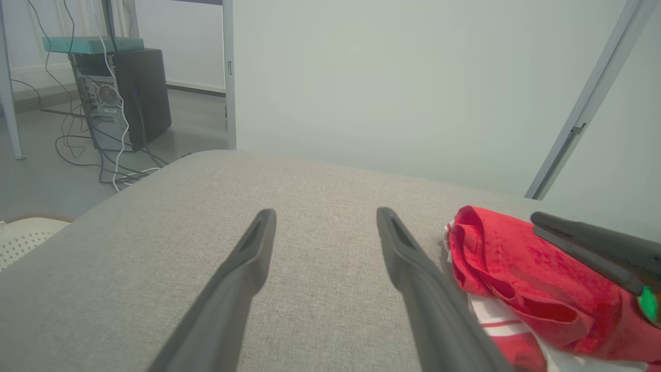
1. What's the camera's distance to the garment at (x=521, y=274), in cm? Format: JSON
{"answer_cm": 23.4}
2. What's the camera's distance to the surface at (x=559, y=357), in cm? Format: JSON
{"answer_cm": 20.2}
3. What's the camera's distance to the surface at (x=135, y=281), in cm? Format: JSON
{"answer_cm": 21.7}
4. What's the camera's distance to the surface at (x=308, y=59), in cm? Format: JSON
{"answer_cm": 68.0}
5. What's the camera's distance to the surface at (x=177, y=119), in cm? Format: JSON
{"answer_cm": 187.1}
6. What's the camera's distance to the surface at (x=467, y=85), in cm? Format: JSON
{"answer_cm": 66.7}
